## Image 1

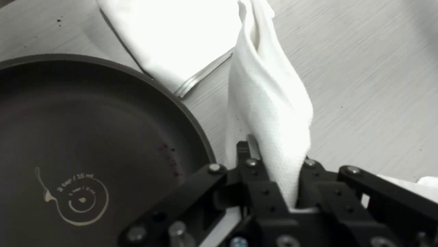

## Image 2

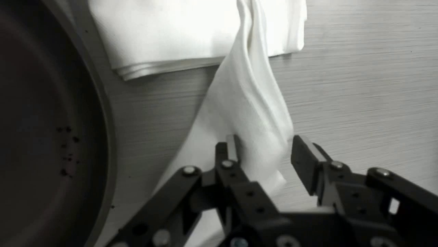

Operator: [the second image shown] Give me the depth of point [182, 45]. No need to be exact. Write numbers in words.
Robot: twenty-one centimetres
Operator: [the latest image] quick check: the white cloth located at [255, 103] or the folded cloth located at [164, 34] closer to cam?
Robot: the white cloth
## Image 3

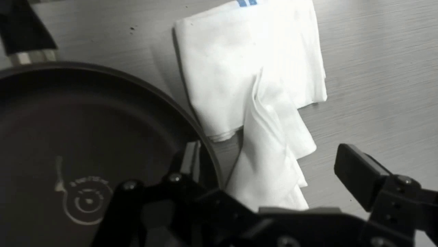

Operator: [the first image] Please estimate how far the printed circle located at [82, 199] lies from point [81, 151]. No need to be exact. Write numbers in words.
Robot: six centimetres
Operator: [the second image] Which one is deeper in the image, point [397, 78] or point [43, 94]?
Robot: point [397, 78]
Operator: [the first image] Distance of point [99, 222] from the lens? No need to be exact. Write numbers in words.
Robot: thirty centimetres
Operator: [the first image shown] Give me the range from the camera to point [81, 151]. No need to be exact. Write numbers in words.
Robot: thirty centimetres
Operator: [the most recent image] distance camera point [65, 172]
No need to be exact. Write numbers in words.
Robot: twenty-nine centimetres
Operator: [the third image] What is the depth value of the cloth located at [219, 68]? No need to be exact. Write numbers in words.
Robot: thirty-two centimetres
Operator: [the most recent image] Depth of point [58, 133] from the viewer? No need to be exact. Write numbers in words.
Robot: twenty-nine centimetres
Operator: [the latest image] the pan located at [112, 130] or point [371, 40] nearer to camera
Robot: the pan located at [112, 130]
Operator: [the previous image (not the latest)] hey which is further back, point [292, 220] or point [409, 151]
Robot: point [409, 151]
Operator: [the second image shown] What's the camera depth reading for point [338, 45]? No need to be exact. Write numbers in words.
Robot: twenty-seven centimetres
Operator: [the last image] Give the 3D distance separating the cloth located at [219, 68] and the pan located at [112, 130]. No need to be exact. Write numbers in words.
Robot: fifteen centimetres
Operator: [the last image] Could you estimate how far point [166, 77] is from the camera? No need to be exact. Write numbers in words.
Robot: thirty-two centimetres
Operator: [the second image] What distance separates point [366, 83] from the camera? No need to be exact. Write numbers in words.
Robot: twenty-nine centimetres
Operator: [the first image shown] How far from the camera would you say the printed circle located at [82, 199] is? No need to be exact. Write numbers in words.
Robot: thirty centimetres
